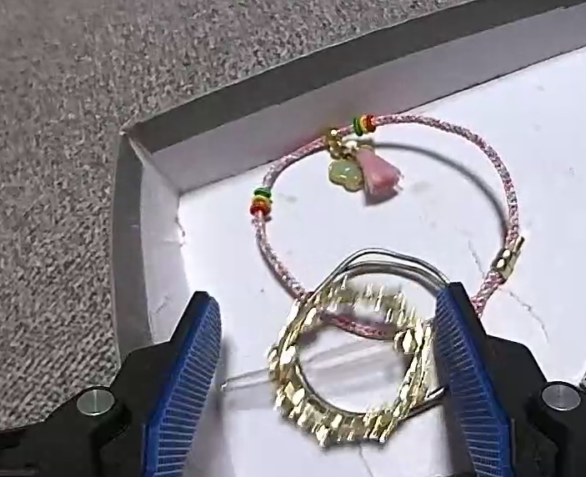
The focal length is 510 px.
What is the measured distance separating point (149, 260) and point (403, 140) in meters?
0.09

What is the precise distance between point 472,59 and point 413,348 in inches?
3.91

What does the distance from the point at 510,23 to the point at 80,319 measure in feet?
0.56

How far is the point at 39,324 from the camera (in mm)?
147

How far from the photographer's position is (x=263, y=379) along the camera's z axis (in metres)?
0.13

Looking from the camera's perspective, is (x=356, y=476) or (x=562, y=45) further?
(x=562, y=45)

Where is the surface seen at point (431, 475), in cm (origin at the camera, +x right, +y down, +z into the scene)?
(3.1, 5.7, 10.9)

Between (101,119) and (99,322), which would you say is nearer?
(99,322)

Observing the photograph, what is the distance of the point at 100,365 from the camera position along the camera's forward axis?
13.7 centimetres

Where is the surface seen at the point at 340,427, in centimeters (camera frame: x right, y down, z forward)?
(1.1, 4.6, 11.8)

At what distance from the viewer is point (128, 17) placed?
233mm

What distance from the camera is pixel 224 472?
11.7cm

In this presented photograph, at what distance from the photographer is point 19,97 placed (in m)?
0.21

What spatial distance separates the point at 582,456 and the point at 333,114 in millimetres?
125

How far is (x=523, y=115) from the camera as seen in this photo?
158 mm

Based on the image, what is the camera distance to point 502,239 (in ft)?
0.45

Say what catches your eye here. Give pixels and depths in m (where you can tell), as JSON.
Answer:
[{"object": "shallow white tray", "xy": [152, 208], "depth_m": 0.148}, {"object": "gold chain bracelet", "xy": [348, 374]}, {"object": "pink cord bracelet", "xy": [389, 208]}]

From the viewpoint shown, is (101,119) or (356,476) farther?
(101,119)
